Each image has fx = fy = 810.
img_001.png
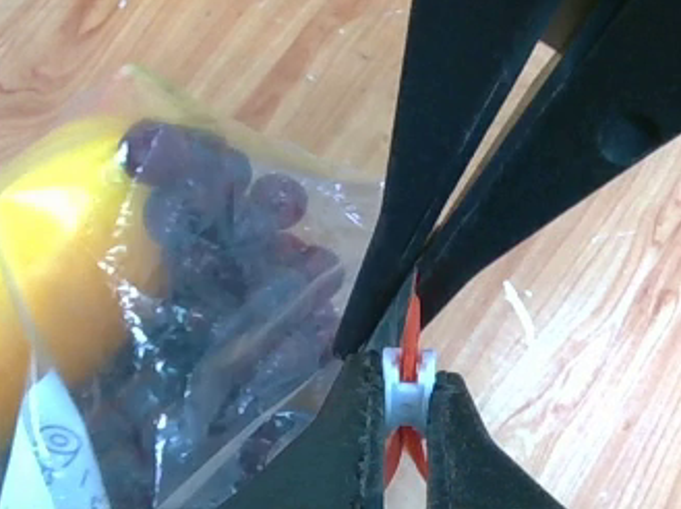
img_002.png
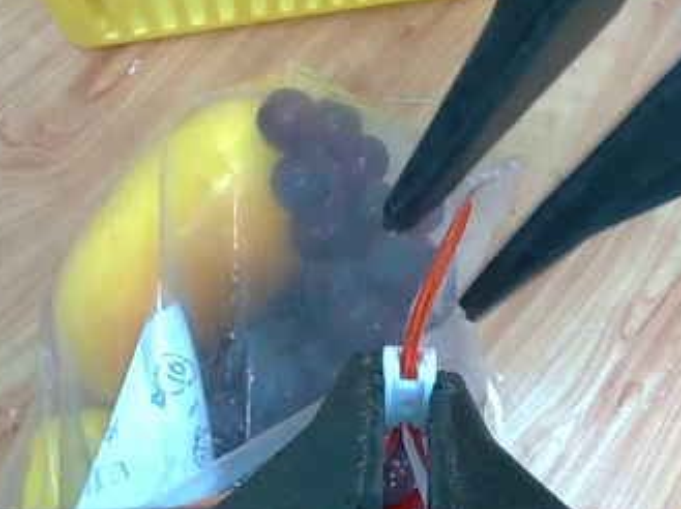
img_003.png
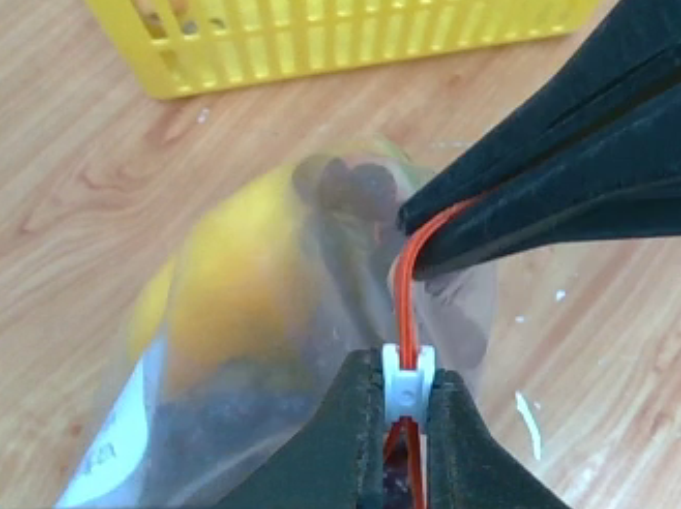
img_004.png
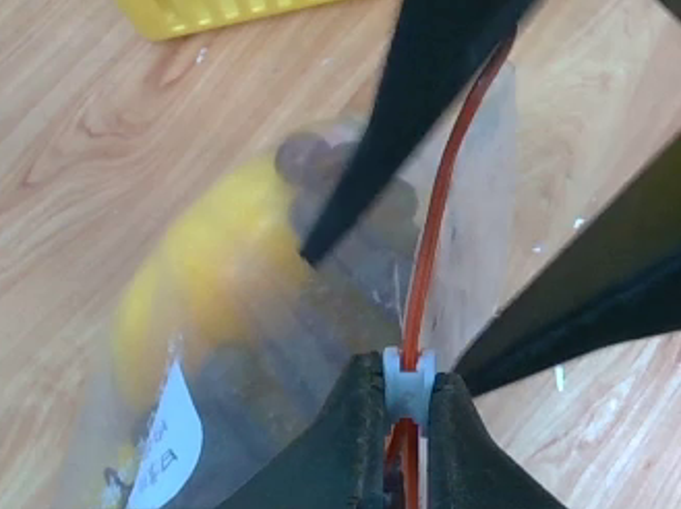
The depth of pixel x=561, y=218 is 404 millimeters.
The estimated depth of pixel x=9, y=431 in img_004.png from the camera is 383 millimeters.
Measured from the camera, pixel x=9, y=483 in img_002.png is 346 millimeters away.
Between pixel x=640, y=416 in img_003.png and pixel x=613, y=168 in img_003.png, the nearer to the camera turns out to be pixel x=613, y=168 in img_003.png.
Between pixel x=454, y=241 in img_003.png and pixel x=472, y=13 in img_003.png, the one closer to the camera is pixel x=454, y=241 in img_003.png.
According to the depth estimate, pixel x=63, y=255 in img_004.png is 408 millimeters from the camera.
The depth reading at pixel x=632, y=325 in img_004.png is 118 millimeters.
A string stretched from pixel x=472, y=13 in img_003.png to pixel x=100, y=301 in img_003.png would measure 242 millimeters.
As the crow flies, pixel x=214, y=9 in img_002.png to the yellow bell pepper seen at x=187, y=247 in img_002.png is 220 millimeters.
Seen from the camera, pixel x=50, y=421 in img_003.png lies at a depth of 393 millimeters.
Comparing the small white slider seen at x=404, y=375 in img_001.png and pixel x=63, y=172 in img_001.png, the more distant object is pixel x=63, y=172 in img_001.png.
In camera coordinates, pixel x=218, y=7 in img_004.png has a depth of 413 millimeters.
